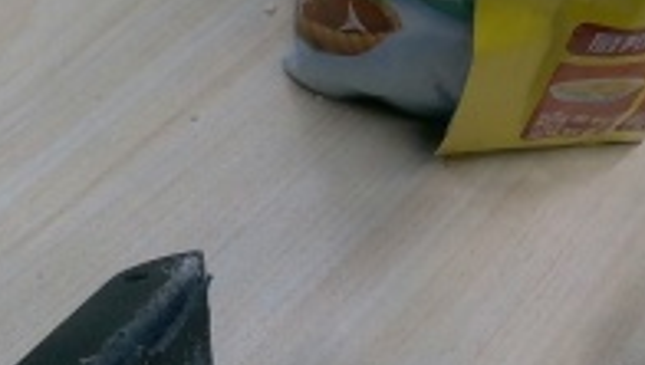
(1) what is distance of the point at [613, 179] to the camera
Answer in inches. Format: JSON
Solution: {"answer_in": 5.3}
(2) The point at [304, 73] to the point at [189, 284], how far (inches)? Format: JSON
Solution: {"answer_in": 2.8}
(3) what is distance of the point at [228, 152] to the camera
Answer in inches. Format: JSON
Solution: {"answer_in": 5.5}
(4) What is the depth value of the point at [189, 284] (inches)? Format: JSON
Solution: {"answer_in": 3.4}
(5) Estimate how far from the lens the point at [314, 4] is. Answer in inches. Format: JSON
Solution: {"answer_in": 5.2}
